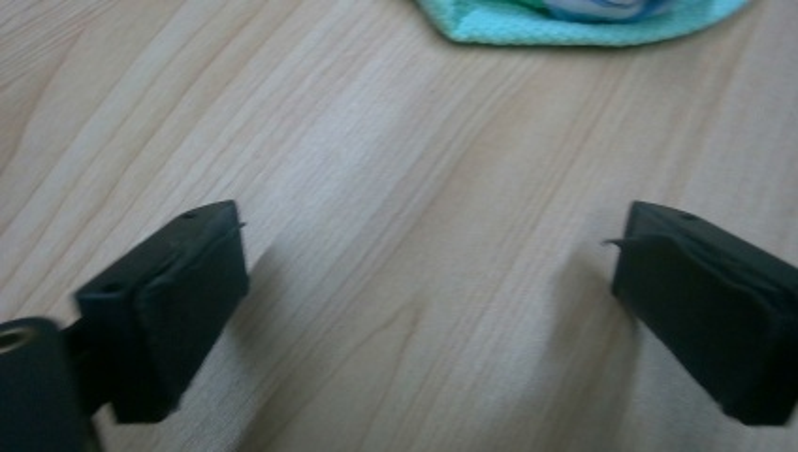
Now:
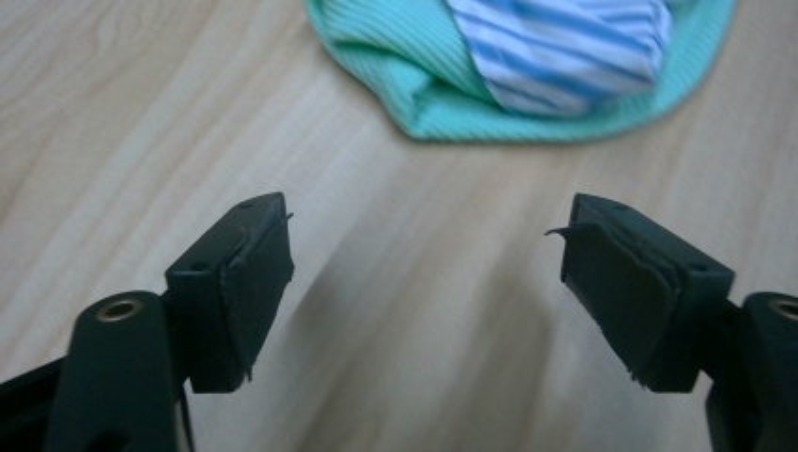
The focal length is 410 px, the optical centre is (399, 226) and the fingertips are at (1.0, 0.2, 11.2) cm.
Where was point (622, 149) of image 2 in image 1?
[675, 57]
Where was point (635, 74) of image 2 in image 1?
out of view
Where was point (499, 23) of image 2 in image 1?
out of view
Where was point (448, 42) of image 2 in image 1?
out of view
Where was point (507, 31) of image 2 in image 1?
out of view
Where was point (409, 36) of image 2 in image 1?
out of view
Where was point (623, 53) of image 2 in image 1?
out of view
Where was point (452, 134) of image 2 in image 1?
[495, 37]
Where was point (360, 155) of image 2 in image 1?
[397, 57]
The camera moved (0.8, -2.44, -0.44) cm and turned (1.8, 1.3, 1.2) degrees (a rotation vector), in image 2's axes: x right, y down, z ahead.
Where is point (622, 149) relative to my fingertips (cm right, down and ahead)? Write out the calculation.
In image 1: (675, 57)
Lens distortion: small
Without the rotation = (675, 57) rotated by (-1.8, -1.3, -1.2) degrees = (655, 69)
Disparity in y = 69 - 149 = -80 px
Pixels from centre = 69 - 226 = -157 px
Depth = (focal length · move down - pixels from centre · move ahead) / disparity = (410 · (-2.44) - (-157) · (-0.44)) / (-80) = (-1000.4 - 69.08) / (-80) = -1069.48 / (-80) = 13.4 cm
Right of the camera = (x - centre x) · depth / focal length = (622 - 399) · 13.4 / 410 = 7.3 cm
Down from the camera = (y - centre y) · depth / focal length = (149 - 226) · 13.4 / 410 = -2.5 cm
From the fingertips = (right, down, depth) - fingertips = (7.3, -2.5, 13.4) - (1.0, 0.2, 11.2) = (6.3, -2.7, 2.2) cm
If I closed now, would that point be between the fingertips? no
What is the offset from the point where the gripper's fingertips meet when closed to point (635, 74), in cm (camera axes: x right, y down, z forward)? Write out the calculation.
In image 1: out of view, so can't triangulate
Depth by eye ≈ 12.1 cm
Right of the camera = (x - centre x) · depth / focal length = (635 - 399) · 12.1 / 410 = 7.0 cm
Down from the camera = (y - centre y) · depth / focal length = (74 - 226) · 12.1 / 410 = -4.5 cm
From the fingertips = (right, down, depth) - fingertips = (7.0, -4.5, 12.1) - (1.0, 0.2, 11.2) = (6.0, -4.7, 0.9) cm
If I closed now, would that point be between the fingertips? no
